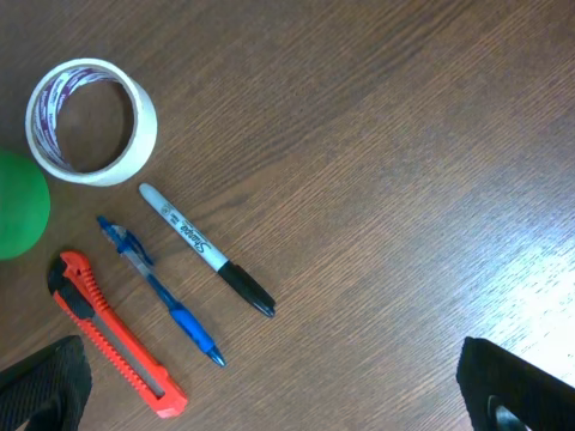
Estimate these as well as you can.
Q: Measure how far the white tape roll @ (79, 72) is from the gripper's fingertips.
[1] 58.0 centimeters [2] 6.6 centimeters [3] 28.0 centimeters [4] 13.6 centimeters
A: [3] 28.0 centimeters
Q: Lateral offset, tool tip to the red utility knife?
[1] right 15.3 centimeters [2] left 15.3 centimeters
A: [2] left 15.3 centimeters
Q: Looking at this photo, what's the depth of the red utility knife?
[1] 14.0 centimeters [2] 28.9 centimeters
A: [2] 28.9 centimeters
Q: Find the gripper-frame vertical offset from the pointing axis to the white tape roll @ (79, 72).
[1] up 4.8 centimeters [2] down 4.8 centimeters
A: [1] up 4.8 centimeters
